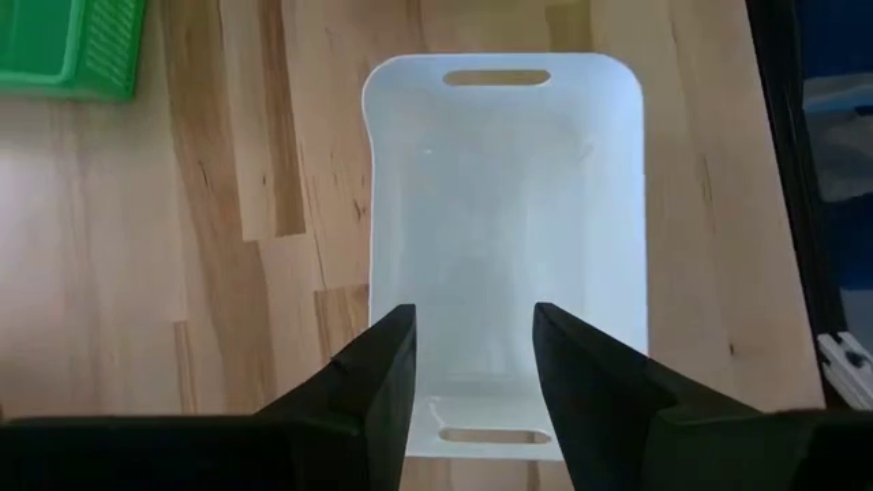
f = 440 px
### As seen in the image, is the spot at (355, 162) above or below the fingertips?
Above.

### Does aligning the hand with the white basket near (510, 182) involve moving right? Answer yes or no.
Yes.

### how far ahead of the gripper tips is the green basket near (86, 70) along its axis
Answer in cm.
About 19.0 centimetres.

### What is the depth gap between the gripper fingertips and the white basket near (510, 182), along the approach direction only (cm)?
About 20.2 centimetres.

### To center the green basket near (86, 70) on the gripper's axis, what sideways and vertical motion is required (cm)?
22.6 centimetres to the left, 6.7 centimetres up.

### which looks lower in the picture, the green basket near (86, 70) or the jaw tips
The jaw tips.

